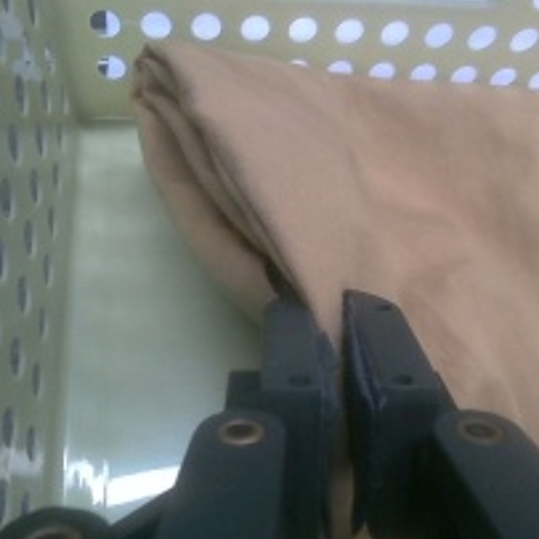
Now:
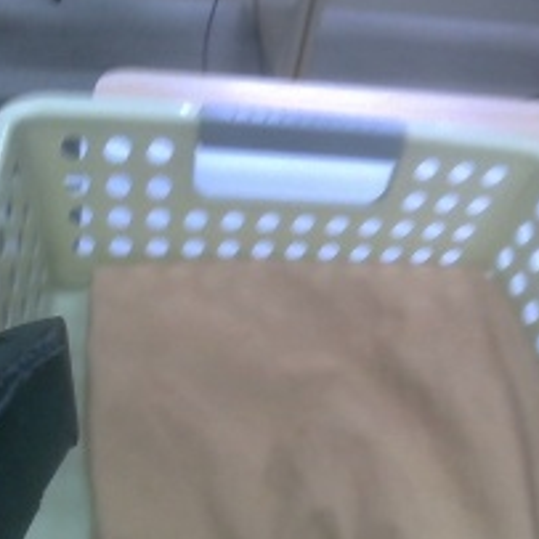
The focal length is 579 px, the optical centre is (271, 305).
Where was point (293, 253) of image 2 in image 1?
[379, 75]
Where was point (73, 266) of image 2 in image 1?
[102, 96]
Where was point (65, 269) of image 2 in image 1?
[91, 99]
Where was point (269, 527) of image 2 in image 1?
hidden
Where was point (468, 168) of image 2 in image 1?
out of view
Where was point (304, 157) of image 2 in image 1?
out of view
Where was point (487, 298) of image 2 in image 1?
out of view
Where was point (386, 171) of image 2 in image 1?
out of view
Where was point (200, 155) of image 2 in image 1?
out of view
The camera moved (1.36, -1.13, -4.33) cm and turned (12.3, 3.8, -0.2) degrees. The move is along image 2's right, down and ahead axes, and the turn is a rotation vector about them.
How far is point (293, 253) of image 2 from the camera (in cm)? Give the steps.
Match in image 1: (379, 75)
Lens distortion: small
With the camera's turn undone = (379, 75) rotated by (-12.3, -3.8, 0.2) degrees = (335, 211)
Parallax in x = 335 - 293 = 42 px
Pixels from centre = 335 - 271 = 64 px
Depth = (focal length * move right - pixels from centre * move ahead) / parallax = (579 * 1.36 - 64 * (-4.33)) / 42 = (787.44 - (-277.12)) / 42 = 1064.56 / 42 = 25.3 cm
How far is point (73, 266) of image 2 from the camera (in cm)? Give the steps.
Match in image 1: (102, 96)
Lens distortion: small
With the camera's turn undone = (102, 96) rotated by (-12.3, -3.8, 0.2) degrees = (70, 225)
Parallax in y = 225 - 266 = -41 px
Pixels from centre = 225 - 305 = -80 px
Depth = (focal length * move down - pixels from centre * move ahead) / parallax = (579 * (-1.13) - (-80) * (-4.33)) / (-41) = (-654.27 - 346.4) / (-41) = -1000.67 / (-41) = 24.4 cm
